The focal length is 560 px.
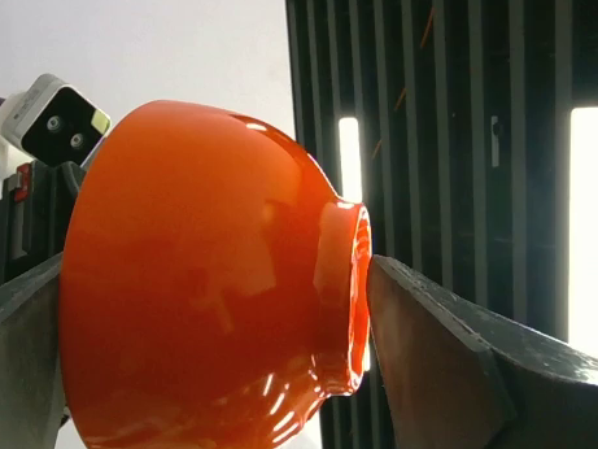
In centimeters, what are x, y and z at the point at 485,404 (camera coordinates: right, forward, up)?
(2.6, 8.4, -2.5)

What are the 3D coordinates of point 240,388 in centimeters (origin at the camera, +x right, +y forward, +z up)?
(-1.3, 12.4, -3.6)

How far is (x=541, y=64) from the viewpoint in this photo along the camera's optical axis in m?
1.678

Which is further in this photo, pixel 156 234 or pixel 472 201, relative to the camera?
pixel 472 201

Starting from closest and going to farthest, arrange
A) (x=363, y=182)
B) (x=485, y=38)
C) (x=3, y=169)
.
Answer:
(x=3, y=169) → (x=485, y=38) → (x=363, y=182)

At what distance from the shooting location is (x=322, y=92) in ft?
7.978

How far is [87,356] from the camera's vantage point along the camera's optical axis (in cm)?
11.8

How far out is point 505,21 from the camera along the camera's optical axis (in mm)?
1786

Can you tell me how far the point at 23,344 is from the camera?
9.9 centimetres

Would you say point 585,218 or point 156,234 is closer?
point 156,234

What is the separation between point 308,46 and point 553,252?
51.82 inches

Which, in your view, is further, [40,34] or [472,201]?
[472,201]

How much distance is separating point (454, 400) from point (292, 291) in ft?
0.144

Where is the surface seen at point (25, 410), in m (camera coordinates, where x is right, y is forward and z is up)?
(-0.051, 0.100, -0.035)

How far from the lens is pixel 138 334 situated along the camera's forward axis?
11.8cm

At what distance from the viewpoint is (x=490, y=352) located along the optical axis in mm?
84

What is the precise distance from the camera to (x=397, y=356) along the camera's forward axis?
12.5 centimetres

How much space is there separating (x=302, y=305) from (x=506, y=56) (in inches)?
74.10

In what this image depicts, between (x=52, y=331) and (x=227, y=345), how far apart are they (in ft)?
0.122

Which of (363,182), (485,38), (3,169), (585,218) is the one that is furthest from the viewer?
(363,182)

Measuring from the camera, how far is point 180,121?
0.138 m

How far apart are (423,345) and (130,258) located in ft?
0.205

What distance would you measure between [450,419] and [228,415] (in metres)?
0.049
